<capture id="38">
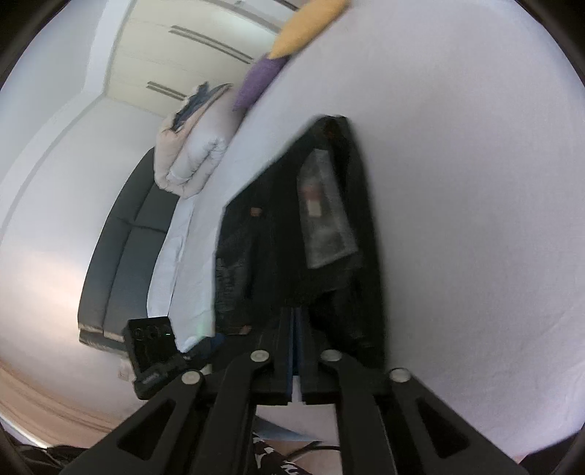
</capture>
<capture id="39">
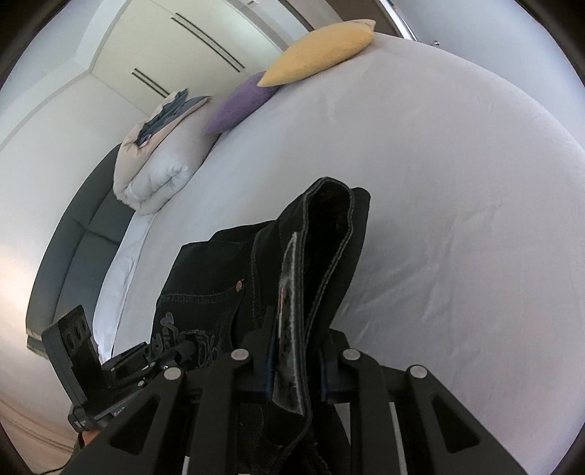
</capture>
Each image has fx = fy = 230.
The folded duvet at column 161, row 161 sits 32.4 in from the camera.
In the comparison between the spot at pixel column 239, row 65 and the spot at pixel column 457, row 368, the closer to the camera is the spot at pixel column 457, row 368.
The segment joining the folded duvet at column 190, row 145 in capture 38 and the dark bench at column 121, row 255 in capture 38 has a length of 40.9 in.
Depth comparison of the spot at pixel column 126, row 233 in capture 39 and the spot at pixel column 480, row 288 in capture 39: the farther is the spot at pixel column 126, row 233 in capture 39.
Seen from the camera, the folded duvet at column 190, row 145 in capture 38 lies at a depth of 38.7 in.
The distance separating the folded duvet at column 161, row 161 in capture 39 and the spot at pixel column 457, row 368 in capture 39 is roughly 44.0 in.
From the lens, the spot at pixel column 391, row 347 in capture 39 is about 5.8 in away.
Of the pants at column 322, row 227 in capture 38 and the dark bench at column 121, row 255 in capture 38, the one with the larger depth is the dark bench.
